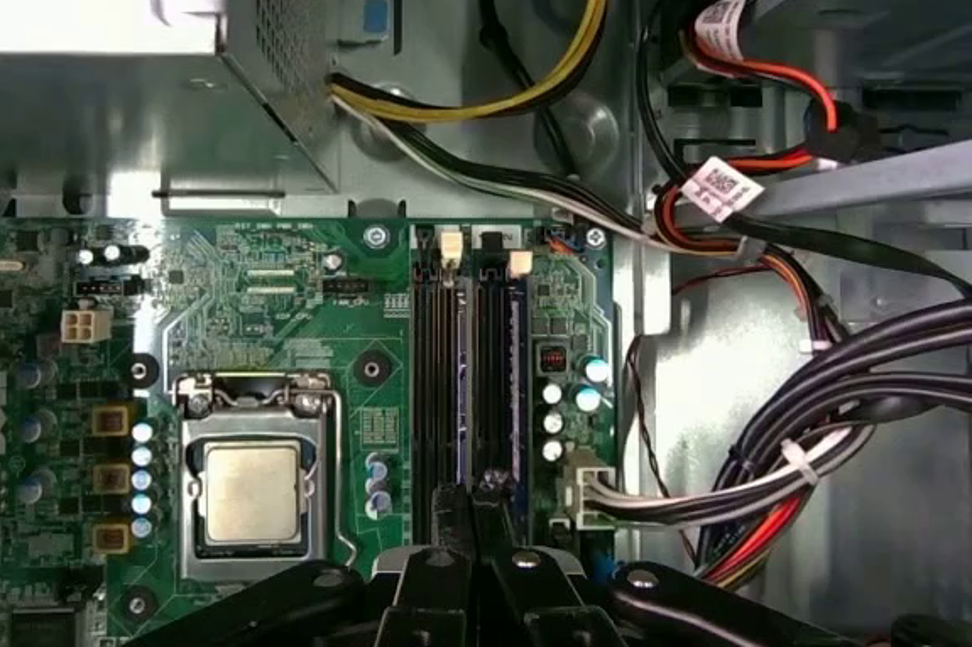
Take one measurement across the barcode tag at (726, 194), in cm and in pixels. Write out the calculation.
Real span ≈ 1.3 cm
Opposite edges: (698, 171), (743, 207)
Span in the image = sqrt((743 - 698)^2 + (207 - 171)^2) = 58 px
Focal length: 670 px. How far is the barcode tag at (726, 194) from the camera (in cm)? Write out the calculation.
Distance = focal length * real span / span in the image = 670 * 1.3 / 58 = 15.0 cm
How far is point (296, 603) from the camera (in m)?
0.10
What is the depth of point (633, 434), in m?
0.23
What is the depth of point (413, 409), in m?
0.22
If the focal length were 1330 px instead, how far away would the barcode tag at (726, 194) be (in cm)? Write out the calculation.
Distance = focal length * real span / span in the image = 1330 * 1.3 / 58 = 29.8 cm
